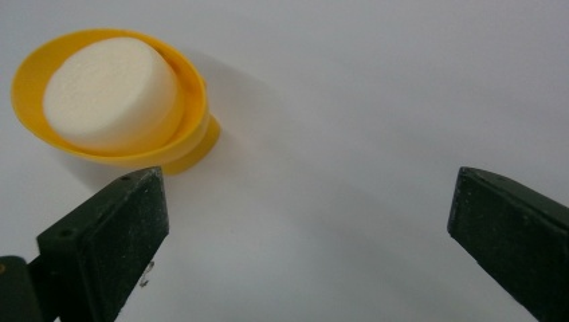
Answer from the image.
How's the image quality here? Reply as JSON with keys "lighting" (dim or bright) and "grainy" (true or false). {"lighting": "dim", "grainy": true}
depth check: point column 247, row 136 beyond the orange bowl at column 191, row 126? yes
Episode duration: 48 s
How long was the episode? 48 s
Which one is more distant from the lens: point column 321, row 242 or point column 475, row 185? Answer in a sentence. Looking at point column 321, row 242 and point column 475, row 185, the one further back is point column 321, row 242.
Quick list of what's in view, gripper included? yellow cup, white round object, black gripper fingers, pale surface
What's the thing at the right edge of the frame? a black gripper finger
